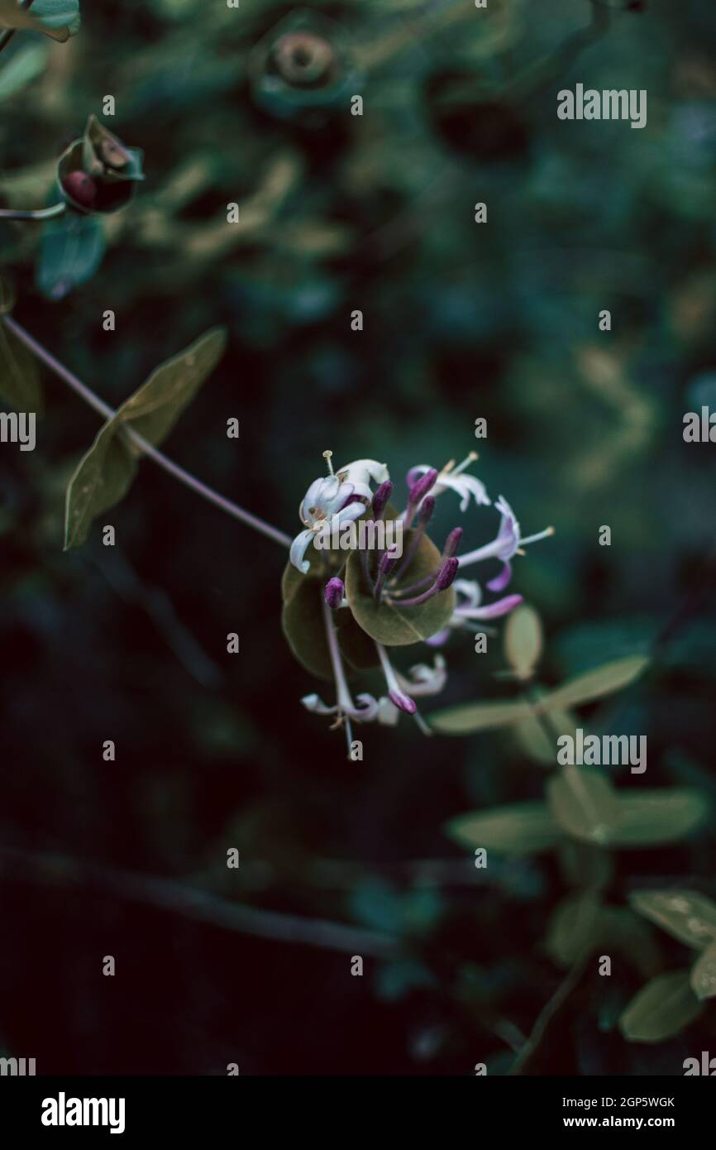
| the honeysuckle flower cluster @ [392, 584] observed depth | 33.8 cm |
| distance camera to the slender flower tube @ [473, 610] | 35.1 cm |
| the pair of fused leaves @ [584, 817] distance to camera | 40.8 cm |
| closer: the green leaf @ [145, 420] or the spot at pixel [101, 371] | The green leaf @ [145, 420] |
